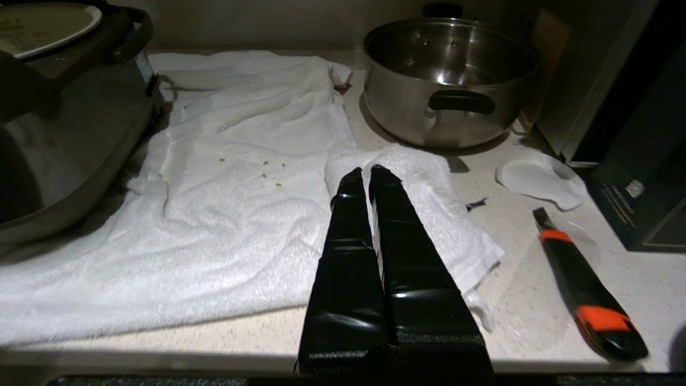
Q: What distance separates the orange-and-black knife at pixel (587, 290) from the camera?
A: roughly 332 millimeters
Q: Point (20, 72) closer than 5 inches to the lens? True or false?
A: false
